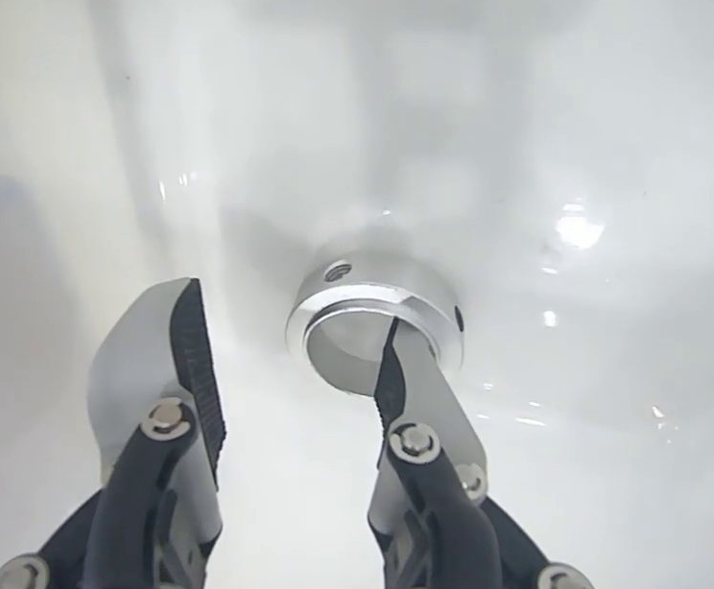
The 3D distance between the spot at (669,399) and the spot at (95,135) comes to 179 millimeters.
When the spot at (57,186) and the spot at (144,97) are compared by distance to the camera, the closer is the spot at (144,97).
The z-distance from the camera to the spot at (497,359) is 144 millimeters.
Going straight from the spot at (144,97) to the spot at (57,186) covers 47 millimeters.
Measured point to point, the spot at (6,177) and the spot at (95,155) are 33 millimeters apart.
